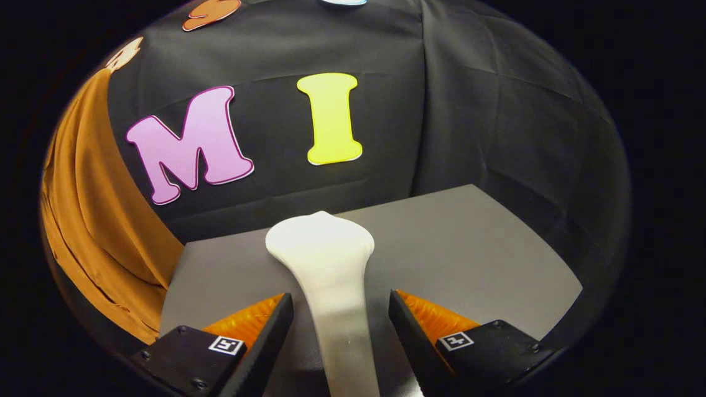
- Depth of the point at (406,150) minus depth of the point at (473,247)? (Unit: centimetres) Roughly is fine. Digits only.
= 53
- What's the z-distance of the grey worktop at (484,253) from the camera? (Unit: centimetres) Roughly is fine. Digits only.
= 20
- Is the point at (236,332) nearer to the point the photo was taken from than the point at (275,158)? Reply YES or NO.
= YES
